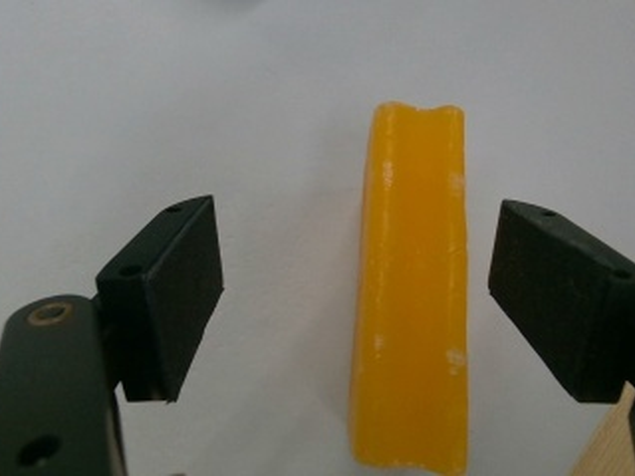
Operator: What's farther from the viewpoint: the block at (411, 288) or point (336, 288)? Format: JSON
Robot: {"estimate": "point (336, 288)"}
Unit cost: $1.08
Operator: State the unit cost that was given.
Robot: The unit cost given is $1.08.
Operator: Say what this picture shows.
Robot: The picture shows a long orange-yellow piece on a pale surface, between the two black fingers of a gripper.
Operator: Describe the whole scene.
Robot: A long, orange-yellow piece with a grooved face and a slightly waxy look lies on a plain pale surface. Two black gripper fingers reach in from the left and right, one on either side of it. A bit of something light brown, like wood, shows in the lower right corner.
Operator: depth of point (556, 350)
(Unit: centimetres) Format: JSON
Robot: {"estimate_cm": 8.4}
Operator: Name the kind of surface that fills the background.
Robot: A plain, pale white or grey surface
